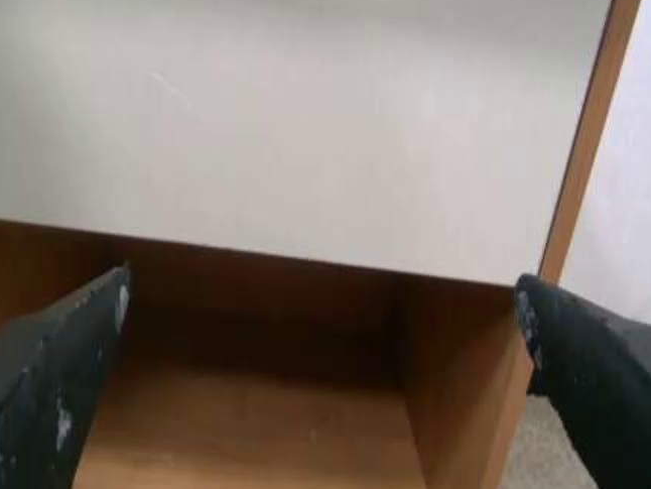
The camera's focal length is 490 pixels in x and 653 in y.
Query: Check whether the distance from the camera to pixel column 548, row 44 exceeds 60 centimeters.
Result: no
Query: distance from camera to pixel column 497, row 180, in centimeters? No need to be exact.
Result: about 28 centimeters
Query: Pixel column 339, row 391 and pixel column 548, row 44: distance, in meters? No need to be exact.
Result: about 0.36 meters
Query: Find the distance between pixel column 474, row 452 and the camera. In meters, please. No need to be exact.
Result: about 0.38 meters
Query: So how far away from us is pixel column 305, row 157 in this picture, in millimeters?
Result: about 260 millimeters
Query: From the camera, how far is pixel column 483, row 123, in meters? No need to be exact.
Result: about 0.26 meters
